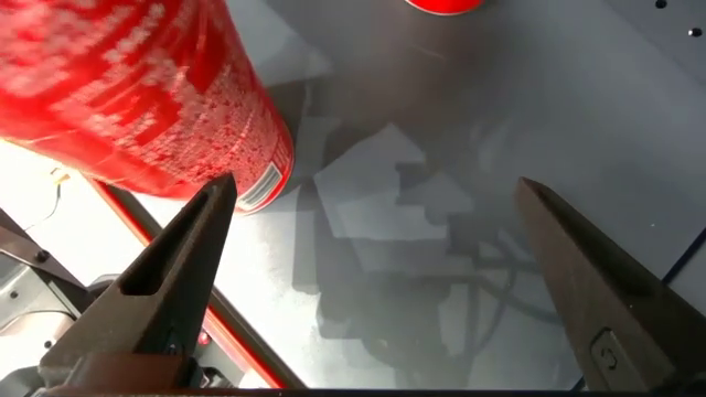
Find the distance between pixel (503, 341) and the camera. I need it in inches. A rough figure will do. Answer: I'd say 8 inches.
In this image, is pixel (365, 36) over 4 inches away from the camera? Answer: Yep.
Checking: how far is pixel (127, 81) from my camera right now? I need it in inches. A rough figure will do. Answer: Somewhere near 3 inches.
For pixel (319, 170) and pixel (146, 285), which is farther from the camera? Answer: Pixel (319, 170).
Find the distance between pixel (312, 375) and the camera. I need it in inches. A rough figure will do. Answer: Close to 9 inches.
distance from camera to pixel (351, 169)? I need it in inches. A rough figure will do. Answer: Looks like 9 inches.
